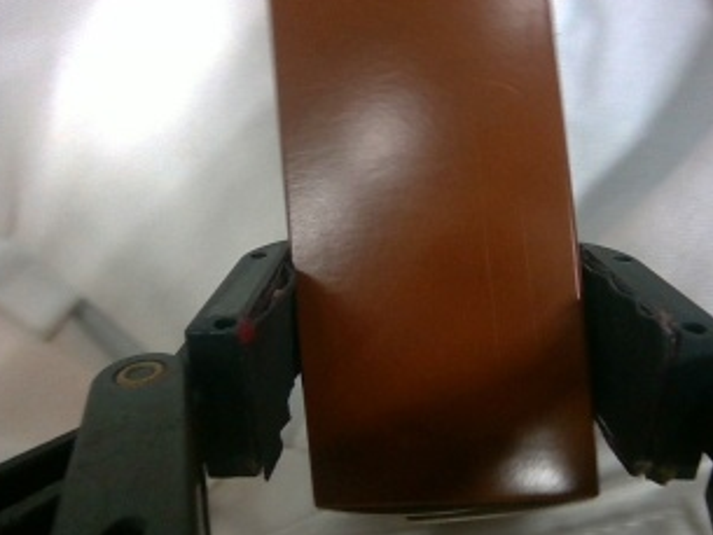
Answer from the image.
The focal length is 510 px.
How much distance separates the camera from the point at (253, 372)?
About 7.6 centimetres from the camera.
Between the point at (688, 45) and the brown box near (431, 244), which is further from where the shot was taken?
The point at (688, 45) is further.
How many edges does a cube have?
Twelve edges
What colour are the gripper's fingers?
The gripper's fingers are dark grey, almost black.
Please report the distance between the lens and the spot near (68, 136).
16.1 centimetres.
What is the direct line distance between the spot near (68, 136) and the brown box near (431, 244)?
About 12.9 centimetres.
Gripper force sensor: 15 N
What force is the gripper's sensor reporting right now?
The gripper's force sensor is reporting 15 N.
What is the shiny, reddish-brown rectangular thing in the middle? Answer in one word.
Box
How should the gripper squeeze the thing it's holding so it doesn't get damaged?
Gently, with even pressure on both sides.
